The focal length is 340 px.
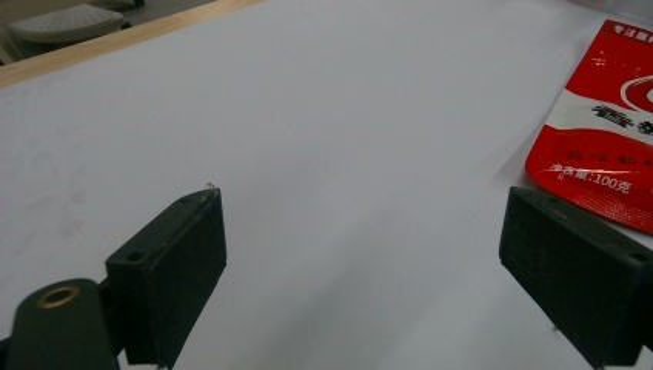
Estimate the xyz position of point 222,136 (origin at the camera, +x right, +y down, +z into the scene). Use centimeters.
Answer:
(-7.2, -3.4, 23.2)

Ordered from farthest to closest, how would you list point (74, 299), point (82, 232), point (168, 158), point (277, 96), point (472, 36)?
1. point (472, 36)
2. point (277, 96)
3. point (168, 158)
4. point (82, 232)
5. point (74, 299)

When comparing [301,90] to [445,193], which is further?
[301,90]

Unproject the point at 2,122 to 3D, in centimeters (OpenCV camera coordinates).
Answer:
(-23.7, -4.6, 24.3)

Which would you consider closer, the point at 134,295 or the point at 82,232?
the point at 134,295

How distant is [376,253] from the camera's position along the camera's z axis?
0.566ft

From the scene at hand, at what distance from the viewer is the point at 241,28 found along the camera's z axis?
0.335m

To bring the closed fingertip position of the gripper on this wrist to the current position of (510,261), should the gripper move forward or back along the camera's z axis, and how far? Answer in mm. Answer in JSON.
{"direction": "back", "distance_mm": 21}

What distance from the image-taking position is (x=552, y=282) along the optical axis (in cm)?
7.9

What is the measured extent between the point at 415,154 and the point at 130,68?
9.93 inches

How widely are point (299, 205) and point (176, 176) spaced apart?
0.082m

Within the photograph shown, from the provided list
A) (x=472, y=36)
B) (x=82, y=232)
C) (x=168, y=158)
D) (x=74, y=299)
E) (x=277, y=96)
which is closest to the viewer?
(x=74, y=299)

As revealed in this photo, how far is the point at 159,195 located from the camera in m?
0.199

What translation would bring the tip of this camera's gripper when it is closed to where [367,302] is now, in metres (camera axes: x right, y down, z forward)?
(0.009, 0.048, 0.043)

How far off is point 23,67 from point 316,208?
350mm

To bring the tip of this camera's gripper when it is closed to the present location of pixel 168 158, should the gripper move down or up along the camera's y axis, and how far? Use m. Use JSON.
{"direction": "up", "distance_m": 0.025}

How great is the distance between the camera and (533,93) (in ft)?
0.850

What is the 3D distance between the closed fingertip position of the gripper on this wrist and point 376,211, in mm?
78

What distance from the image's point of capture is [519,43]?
309 mm

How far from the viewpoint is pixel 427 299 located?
0.156 meters

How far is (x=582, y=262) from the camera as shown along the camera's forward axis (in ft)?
0.229

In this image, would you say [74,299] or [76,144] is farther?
[76,144]

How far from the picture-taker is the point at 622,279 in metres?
0.062

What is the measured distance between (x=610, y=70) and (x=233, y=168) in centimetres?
30.8

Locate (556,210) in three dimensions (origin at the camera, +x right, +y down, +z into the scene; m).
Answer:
(0.056, 0.006, 0.080)

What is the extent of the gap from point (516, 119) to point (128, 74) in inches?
12.28

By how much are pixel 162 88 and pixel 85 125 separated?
6.2 cm
